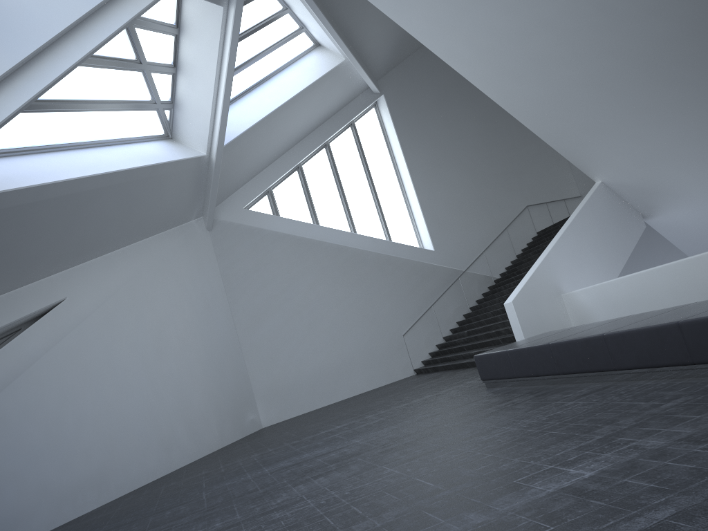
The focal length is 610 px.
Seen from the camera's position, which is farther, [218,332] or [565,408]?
[218,332]

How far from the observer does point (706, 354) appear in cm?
574

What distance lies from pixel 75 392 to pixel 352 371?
355 inches

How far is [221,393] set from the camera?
14900mm

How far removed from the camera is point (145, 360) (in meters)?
12.5

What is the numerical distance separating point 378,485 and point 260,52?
45.8 ft

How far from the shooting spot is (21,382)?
31.0 feet

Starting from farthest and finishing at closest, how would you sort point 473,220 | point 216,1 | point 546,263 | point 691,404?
point 473,220 → point 546,263 → point 216,1 → point 691,404

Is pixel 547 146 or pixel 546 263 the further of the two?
pixel 547 146

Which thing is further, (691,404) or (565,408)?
(565,408)

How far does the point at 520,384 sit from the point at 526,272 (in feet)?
34.5

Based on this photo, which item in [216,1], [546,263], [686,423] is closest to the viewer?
[686,423]

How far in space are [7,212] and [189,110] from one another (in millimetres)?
6370

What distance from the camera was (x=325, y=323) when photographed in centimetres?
1807

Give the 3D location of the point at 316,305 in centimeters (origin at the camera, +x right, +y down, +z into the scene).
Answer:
(-111, 119, 1808)

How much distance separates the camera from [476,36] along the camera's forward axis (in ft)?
41.6

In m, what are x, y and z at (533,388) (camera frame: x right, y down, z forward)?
(2.51, 1.72, 8.57)

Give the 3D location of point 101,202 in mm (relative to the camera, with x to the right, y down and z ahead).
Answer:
(-4799, -1192, 11676)

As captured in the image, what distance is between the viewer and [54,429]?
977cm

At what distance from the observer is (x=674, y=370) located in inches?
244

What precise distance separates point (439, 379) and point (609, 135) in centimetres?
695

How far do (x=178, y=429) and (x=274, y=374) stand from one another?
14.1ft

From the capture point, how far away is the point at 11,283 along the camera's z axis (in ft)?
33.2
